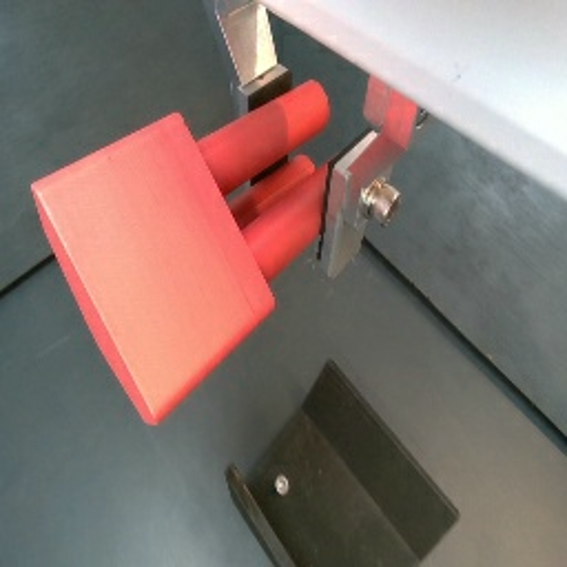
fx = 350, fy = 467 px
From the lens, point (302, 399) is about 30 cm away.
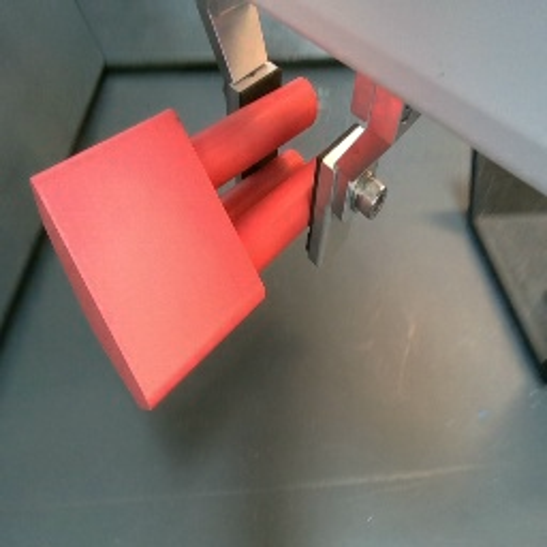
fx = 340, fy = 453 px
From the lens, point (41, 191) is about 8 cm away.
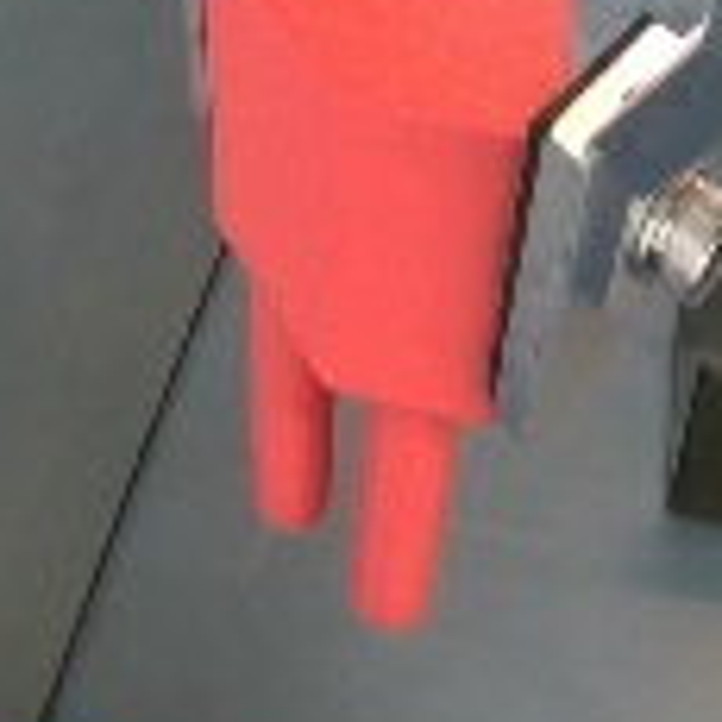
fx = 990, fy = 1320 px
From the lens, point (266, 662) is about 42 cm away.
